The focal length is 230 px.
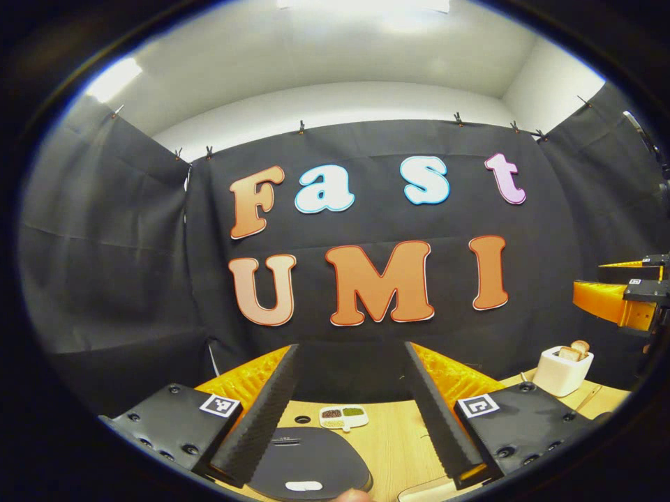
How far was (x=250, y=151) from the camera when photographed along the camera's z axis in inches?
34.34

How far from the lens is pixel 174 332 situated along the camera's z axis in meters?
0.70

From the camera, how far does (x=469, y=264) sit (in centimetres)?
60.9

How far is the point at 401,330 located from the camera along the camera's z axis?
2.180 ft

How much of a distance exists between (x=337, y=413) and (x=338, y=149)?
3.610 feet

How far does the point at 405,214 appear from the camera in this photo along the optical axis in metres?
0.69

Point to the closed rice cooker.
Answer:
(310, 464)

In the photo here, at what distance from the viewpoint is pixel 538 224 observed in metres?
0.50

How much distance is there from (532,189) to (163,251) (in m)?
1.50

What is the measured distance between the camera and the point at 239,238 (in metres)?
0.82

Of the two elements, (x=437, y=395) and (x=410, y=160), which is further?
(x=410, y=160)

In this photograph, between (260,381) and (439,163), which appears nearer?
(260,381)

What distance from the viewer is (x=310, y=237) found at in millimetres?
753

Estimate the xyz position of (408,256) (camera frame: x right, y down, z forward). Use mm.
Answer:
(232, 19, 675)

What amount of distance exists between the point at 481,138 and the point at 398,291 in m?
0.78

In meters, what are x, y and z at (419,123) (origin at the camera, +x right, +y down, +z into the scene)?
(0.346, -0.619, 0.746)

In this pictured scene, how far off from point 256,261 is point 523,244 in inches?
36.72

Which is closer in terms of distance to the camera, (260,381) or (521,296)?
(260,381)
